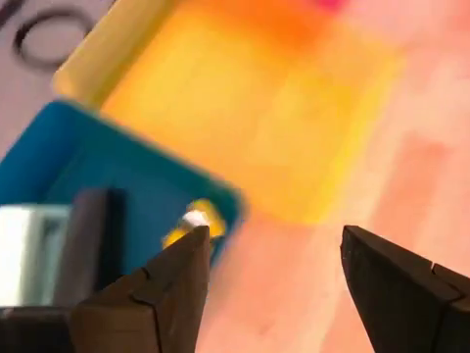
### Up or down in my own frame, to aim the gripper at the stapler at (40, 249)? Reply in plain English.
To aim directly at the stapler at (40, 249), the end effector must shift, in its own frame, down.

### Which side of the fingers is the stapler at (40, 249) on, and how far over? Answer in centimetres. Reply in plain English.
The arm's lateral step to align the jaws with the stapler at (40, 249) is 17.3 cm to the left.

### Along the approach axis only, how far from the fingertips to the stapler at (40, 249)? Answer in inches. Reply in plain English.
The forward offset of the stapler at (40, 249) from the gripper's fingertips along the gripper's axis is 4.8 in.

